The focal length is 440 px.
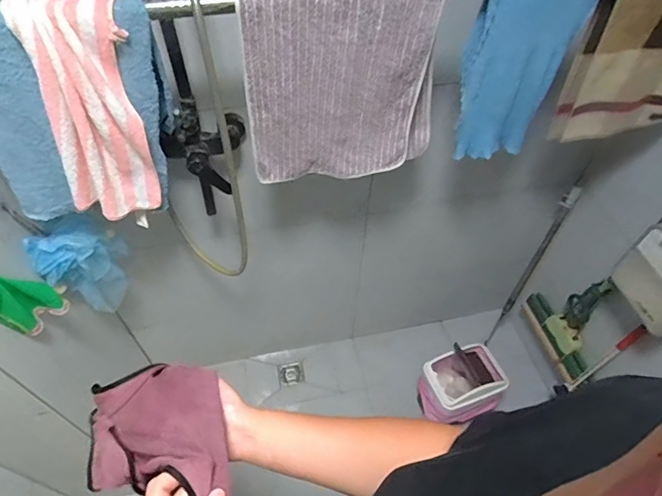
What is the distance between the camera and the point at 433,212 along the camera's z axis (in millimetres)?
1405

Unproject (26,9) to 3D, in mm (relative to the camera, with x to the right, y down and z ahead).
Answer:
(-398, -311, 579)

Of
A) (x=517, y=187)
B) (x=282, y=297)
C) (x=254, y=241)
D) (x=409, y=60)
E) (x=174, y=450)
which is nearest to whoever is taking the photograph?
(x=174, y=450)

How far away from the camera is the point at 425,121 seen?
89.1 centimetres

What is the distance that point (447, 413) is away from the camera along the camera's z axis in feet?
4.685

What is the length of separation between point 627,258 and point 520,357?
75.6 centimetres

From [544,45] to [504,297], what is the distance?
1065 mm

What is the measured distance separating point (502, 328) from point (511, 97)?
1.109m

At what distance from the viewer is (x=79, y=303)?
3.543 ft

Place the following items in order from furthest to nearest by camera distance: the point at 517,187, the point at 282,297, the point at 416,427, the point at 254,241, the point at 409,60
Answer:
the point at 282,297
the point at 254,241
the point at 517,187
the point at 409,60
the point at 416,427

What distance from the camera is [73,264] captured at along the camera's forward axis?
920mm

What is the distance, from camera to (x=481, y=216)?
1.394m

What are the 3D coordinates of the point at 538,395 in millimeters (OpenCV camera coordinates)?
(778, 551, 1665)

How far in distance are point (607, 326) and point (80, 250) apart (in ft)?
4.604

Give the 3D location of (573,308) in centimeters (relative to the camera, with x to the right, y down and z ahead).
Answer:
(74.7, 18.6, 137.6)

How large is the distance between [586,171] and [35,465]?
1.539m

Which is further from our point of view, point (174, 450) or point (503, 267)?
point (503, 267)

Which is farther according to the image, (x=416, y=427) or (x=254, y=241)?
(x=254, y=241)

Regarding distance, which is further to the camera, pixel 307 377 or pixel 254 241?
pixel 307 377

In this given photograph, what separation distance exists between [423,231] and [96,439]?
45.13 inches

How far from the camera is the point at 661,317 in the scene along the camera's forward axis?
974mm

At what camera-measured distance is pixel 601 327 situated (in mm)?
1325

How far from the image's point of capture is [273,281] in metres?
1.561
